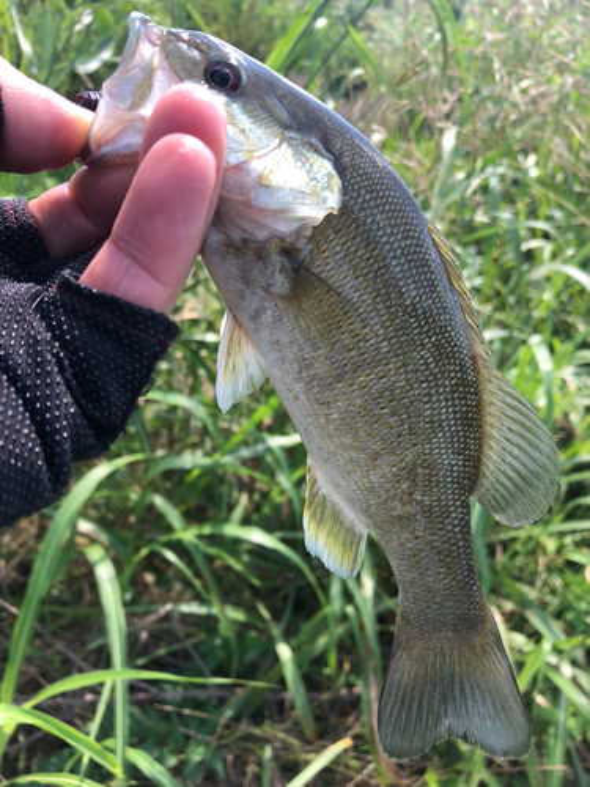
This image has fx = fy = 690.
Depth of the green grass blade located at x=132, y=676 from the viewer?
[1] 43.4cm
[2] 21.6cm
1

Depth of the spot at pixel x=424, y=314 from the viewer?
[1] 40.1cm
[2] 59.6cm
1

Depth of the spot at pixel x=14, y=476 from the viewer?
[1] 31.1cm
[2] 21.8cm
1

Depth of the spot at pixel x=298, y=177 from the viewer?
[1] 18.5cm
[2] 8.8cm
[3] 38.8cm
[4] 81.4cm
3

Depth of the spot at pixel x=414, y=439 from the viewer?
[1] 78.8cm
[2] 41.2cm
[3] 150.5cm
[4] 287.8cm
2

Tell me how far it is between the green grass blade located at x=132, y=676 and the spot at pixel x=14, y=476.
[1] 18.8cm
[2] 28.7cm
1

